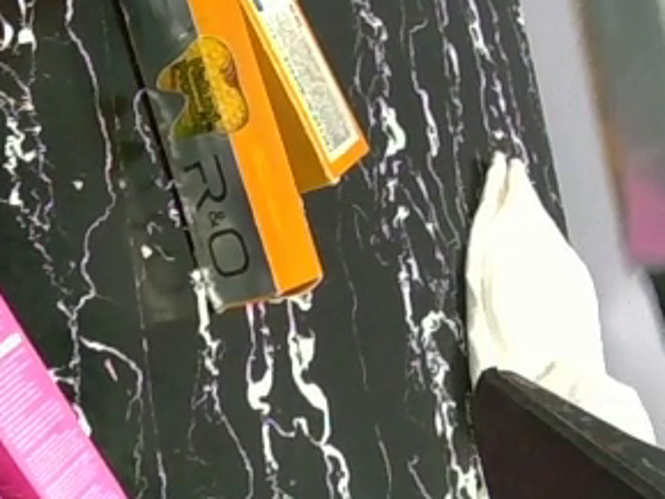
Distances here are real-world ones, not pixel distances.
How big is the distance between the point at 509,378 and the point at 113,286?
0.31 m

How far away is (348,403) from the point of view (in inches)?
21.30

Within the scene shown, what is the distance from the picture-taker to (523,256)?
2.405ft

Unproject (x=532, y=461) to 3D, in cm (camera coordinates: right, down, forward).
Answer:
(2.7, 2.9, 12.6)

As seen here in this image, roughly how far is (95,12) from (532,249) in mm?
426

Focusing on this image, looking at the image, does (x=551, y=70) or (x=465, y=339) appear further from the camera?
(x=551, y=70)

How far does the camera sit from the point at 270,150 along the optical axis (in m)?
0.46

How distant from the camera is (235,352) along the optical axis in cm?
47.6

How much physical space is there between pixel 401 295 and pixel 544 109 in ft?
1.19

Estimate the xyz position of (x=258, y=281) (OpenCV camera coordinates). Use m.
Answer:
(-0.037, 0.016, 0.445)

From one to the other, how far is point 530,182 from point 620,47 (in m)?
0.49

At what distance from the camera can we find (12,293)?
377 mm

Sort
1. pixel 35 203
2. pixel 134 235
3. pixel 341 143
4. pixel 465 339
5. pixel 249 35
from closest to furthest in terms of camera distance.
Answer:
pixel 35 203, pixel 134 235, pixel 249 35, pixel 341 143, pixel 465 339

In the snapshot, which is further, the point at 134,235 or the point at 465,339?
the point at 465,339

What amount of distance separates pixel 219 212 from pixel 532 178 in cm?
43.4

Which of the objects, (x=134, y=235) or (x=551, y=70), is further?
(x=551, y=70)

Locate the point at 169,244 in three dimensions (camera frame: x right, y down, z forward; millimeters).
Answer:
(-84, -2, 455)

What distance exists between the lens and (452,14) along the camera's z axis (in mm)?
759

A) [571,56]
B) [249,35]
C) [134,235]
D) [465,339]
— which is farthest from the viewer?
[571,56]

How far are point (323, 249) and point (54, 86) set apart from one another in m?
0.20

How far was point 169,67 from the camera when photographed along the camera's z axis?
451mm

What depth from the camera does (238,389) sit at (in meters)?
0.47

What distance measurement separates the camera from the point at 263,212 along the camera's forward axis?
1.449 feet
